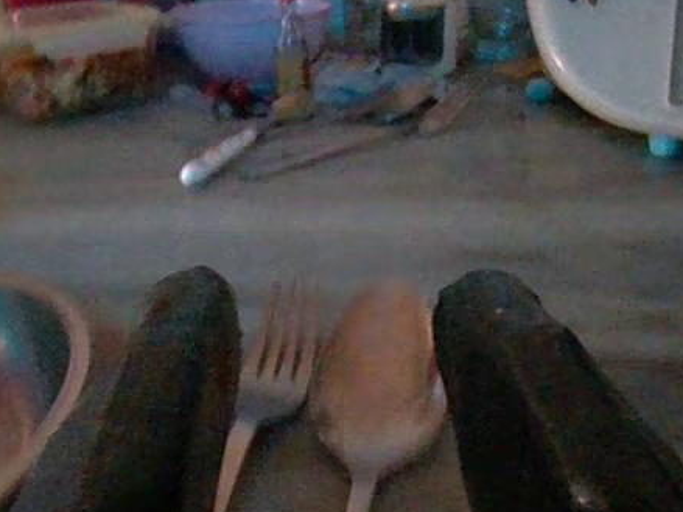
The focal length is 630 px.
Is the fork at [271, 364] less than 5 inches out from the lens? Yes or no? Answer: no
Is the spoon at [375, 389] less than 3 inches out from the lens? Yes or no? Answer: no
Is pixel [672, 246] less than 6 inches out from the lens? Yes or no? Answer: no
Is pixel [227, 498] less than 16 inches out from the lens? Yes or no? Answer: yes
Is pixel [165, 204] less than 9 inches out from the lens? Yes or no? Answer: no
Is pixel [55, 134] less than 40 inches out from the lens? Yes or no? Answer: yes
